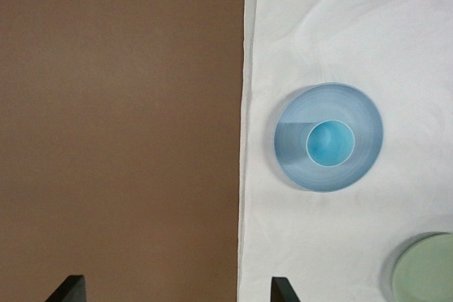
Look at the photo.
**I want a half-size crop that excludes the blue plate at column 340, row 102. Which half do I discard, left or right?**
right

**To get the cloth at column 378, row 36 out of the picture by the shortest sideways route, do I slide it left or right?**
right

